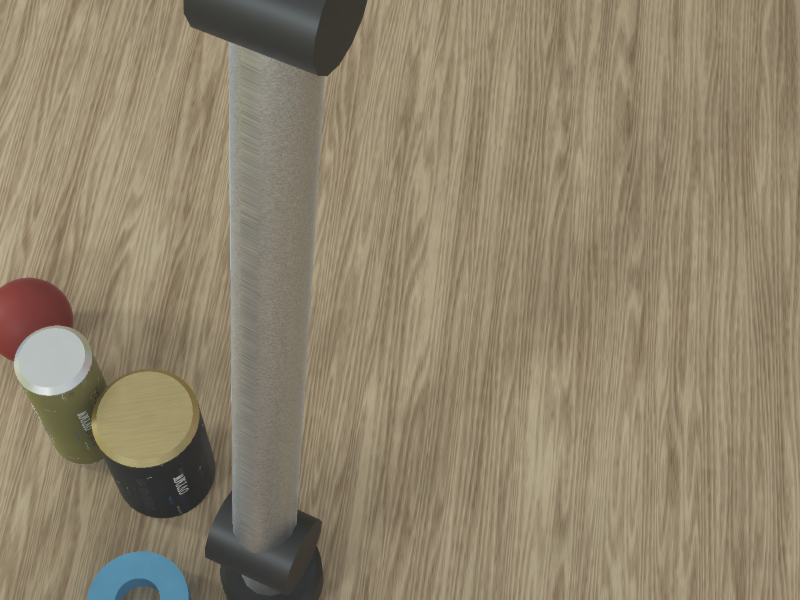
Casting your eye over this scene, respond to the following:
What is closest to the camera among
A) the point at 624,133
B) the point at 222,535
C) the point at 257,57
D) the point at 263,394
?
the point at 257,57

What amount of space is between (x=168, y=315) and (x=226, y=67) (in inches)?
9.80

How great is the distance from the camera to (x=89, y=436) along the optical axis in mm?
1026

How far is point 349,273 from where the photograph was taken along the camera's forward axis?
3.772ft

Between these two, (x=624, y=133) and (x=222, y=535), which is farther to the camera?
(x=624, y=133)

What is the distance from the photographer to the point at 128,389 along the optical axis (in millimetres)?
979

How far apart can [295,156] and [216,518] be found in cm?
36.3

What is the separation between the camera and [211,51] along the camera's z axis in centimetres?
125.6

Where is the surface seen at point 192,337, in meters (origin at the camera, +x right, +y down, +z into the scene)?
(-0.164, 0.030, 1.121)

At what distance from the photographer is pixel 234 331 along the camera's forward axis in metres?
0.750

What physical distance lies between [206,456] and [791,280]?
0.493 meters

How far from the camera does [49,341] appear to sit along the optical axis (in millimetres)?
969

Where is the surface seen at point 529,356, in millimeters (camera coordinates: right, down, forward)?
(102, 45, 1115)

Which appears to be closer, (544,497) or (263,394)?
(263,394)

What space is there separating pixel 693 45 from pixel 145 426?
613 mm

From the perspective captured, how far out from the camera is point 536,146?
1210 mm

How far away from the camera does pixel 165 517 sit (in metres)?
1.044
